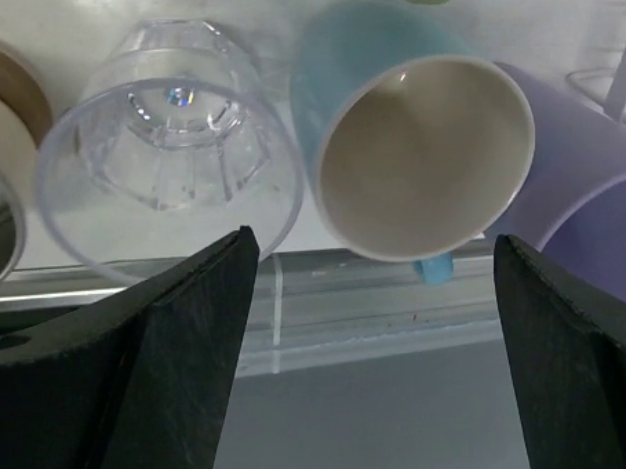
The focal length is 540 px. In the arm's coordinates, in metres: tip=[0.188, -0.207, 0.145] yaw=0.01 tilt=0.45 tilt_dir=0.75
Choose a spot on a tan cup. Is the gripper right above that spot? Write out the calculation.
Tan cup: pixel (3, 112)
Where the gripper would land: (299, 88)
Error right in the picture ~ -0.110 m
Error up in the picture ~ 0.010 m, ignoring height (the point only appears below the landing spot because of the viewpoint)
Picture right, in the arm's axes = (cos(yaw), sin(yaw)) = (cos(0.01), sin(0.01)) = (1.000, 0.010)
Picture up, in the arm's axes = (-sin(yaw), cos(yaw)) = (-0.010, 1.000)
Move = error right * picture right + error up * picture up = -0.110 * (1.000, 0.010) + 0.010 * (-0.010, 1.000) = (-0.110, 0.009) m
Target = tip + move = (0.188, -0.207) + (-0.110, 0.009) = (0.078, -0.198) m
Length of the move = sqrt((-0.110)**2 + 0.009**2) = 0.110 m
Lined up (within 0.02 m)? 0.110 >= 0.02, so no
